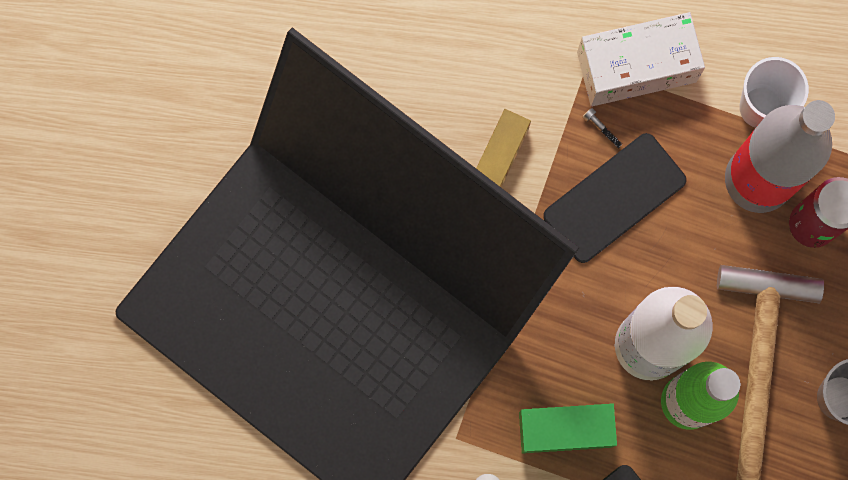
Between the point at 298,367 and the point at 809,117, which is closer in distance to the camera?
the point at 809,117

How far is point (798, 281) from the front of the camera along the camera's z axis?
6.332 ft

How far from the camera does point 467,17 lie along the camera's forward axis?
2003 millimetres

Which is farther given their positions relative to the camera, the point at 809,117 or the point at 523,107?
the point at 523,107

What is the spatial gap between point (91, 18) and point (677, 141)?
66.0 cm

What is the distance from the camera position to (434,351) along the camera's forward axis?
6.334ft

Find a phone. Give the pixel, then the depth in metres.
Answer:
[616,196], 1.962 metres

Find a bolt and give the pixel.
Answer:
[601,127]

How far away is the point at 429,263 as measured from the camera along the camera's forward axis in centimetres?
191.6

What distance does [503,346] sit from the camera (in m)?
1.932

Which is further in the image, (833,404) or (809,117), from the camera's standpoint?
(833,404)

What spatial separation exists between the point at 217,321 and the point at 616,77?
499mm

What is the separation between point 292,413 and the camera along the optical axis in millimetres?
1921

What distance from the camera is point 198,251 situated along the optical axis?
1.949 m

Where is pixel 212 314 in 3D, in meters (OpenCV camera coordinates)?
(-0.226, 0.080, 1.938)

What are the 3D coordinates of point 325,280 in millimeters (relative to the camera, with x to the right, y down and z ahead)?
(-106, 43, 1944)

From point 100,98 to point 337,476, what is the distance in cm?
49.0

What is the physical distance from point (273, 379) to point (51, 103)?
39.3cm

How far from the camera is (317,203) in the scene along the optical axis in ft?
6.421
